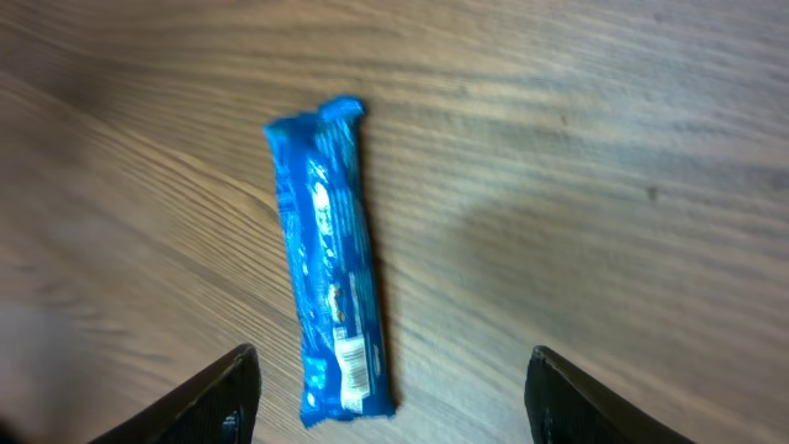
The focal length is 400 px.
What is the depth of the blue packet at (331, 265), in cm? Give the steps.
True size ≈ 17.9 cm
Opposite edges: (312, 112), (351, 419)
Apparent size = √((351 − 312)² + (419 − 112)²) = 309 px
Depth = focal length × true size / apparent size = 400 × 17.9 / 309 = 23.2 cm
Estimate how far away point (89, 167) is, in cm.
32.5
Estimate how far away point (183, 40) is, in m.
0.275
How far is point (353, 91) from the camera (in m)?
0.236
